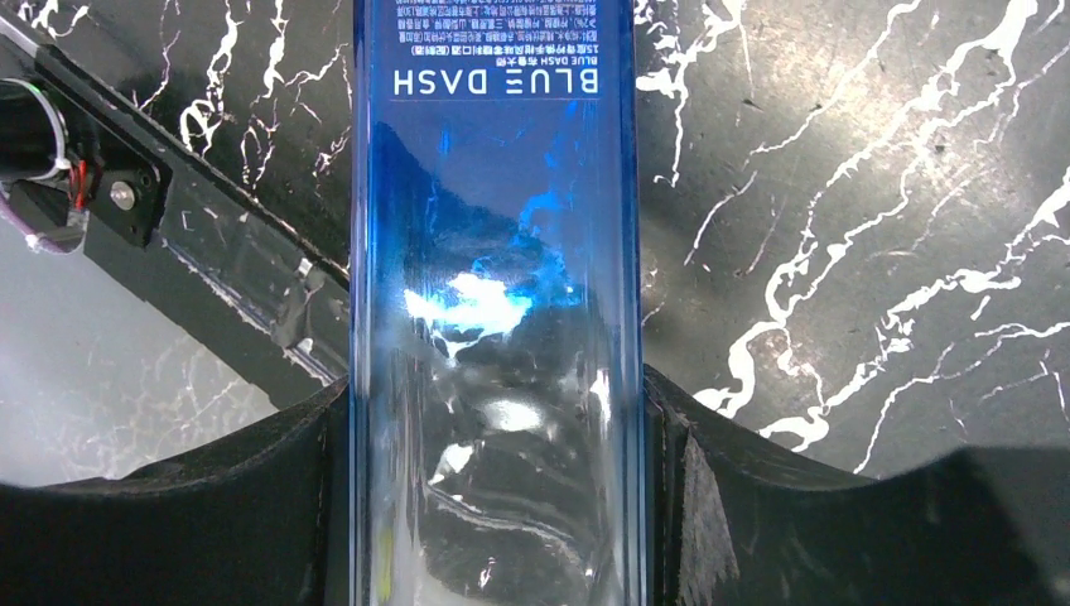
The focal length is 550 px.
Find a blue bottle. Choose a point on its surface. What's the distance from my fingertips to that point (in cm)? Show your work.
Where the fingertips would meet: at (506, 373), depth ≈ 14.9 cm
Blue bottle: at (500, 476), depth ≈ 10.7 cm
Ahead = object depth - fingertip depth = 10.7 - 14.9 = -4.2 cm
Right of the fingertips ≈ 0.1 cm
Down from the fingertips ≈ 1.5 cm
Straight-line distance = √(ahead² + right² + down²) = √((-4.2)² + 0.1² + 1.5²) = 4.5 cm
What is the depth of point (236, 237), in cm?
36.6
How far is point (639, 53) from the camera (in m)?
0.250
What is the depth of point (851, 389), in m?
0.265
